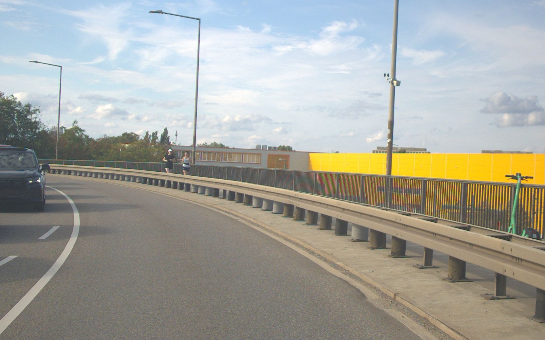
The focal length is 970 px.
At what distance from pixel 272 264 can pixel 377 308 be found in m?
4.19

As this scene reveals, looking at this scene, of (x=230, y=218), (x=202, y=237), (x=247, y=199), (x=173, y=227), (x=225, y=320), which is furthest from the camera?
(x=247, y=199)

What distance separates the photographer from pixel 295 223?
802 inches

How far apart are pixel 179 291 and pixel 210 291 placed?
13.3 inches

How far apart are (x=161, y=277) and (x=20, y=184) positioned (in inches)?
570

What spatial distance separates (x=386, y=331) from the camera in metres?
8.40

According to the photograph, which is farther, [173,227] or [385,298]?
[173,227]

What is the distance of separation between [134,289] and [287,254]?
440 centimetres

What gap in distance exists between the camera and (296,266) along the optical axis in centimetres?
1325

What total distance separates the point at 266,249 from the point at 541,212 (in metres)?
4.45

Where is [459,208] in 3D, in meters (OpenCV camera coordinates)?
(3.81, 0.84, 19.61)

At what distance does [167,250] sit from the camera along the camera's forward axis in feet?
50.8

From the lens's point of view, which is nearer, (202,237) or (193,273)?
(193,273)

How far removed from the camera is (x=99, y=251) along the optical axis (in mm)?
15280

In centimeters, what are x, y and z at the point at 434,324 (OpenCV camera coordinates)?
(146, 140, 865)

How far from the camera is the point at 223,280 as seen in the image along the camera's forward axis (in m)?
11.5

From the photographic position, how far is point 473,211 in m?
18.8

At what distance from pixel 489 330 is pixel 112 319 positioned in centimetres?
339

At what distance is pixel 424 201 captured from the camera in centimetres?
2190

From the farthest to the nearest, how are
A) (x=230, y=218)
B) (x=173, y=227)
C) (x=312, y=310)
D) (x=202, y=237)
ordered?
1. (x=230, y=218)
2. (x=173, y=227)
3. (x=202, y=237)
4. (x=312, y=310)

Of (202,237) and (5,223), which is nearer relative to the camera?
(202,237)

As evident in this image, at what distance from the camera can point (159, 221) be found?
21808mm

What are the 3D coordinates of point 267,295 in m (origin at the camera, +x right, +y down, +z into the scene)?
(-0.04, 1.38, 10.52)
